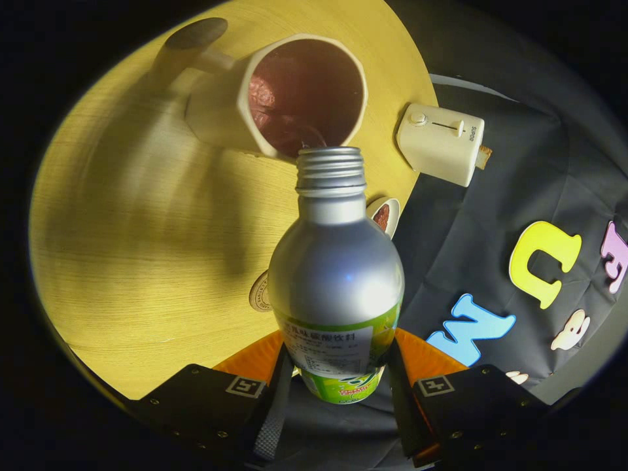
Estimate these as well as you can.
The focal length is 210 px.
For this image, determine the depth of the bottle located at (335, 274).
2.9 inches
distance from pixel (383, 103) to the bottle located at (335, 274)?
15.3 inches
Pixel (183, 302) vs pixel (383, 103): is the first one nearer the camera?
yes
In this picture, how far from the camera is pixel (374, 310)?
3.0 inches
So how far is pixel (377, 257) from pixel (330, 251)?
0.7 inches
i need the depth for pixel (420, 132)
12.1 inches
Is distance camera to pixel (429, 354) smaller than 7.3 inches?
yes
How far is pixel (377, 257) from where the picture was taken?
3.1 inches
